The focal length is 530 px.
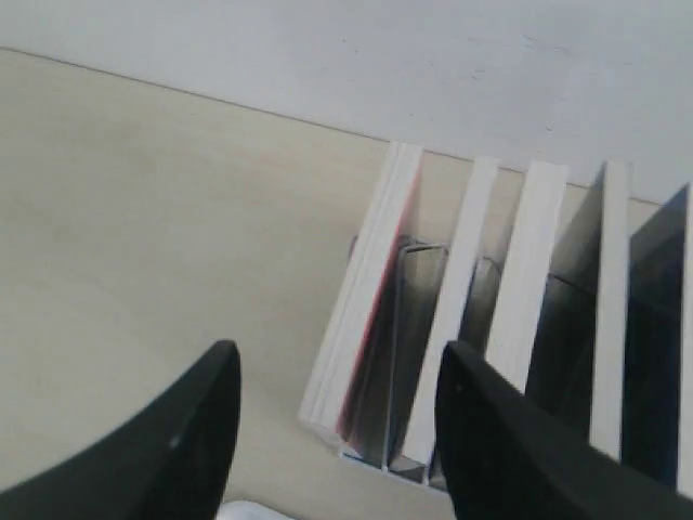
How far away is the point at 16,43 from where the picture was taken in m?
0.654

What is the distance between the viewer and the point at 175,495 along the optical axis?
74 mm

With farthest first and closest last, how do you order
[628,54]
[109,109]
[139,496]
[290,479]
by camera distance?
[109,109]
[290,479]
[628,54]
[139,496]

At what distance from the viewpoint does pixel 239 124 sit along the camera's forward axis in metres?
0.564

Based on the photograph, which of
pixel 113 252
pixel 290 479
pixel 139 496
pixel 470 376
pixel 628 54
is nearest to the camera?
pixel 139 496

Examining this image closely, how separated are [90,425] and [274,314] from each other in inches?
6.82

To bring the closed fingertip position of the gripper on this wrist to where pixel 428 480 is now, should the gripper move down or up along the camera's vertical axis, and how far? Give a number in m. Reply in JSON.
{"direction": "down", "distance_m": 0.136}

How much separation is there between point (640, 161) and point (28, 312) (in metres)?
0.546

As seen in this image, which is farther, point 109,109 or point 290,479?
point 109,109

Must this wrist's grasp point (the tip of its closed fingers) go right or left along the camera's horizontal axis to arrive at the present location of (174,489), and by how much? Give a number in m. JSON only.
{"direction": "left", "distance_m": 0.022}

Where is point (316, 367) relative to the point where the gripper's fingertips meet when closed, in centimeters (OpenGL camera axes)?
(-1.1, -2.3, -10.5)

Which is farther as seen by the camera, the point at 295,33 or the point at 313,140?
the point at 313,140

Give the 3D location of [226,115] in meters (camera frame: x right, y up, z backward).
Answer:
(-0.126, 0.130, -0.572)

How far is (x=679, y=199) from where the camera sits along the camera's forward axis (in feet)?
0.829

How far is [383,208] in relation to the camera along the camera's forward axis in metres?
0.257

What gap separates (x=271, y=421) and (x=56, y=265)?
0.265 meters

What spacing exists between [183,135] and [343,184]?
188 mm

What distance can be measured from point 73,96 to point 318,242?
357 millimetres

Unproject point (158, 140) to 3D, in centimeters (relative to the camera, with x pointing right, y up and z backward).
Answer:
(-19.8, 10.3, -57.0)

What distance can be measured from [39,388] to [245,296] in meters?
0.191

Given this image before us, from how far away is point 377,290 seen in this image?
0.782 ft

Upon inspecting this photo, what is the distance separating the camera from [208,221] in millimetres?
515

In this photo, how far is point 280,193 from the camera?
0.518 m

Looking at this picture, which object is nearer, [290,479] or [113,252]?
[290,479]

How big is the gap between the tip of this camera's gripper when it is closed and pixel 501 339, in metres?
0.120

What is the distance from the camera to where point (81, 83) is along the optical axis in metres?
0.625

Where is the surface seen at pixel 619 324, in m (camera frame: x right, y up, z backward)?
(0.110, -0.035, -0.215)
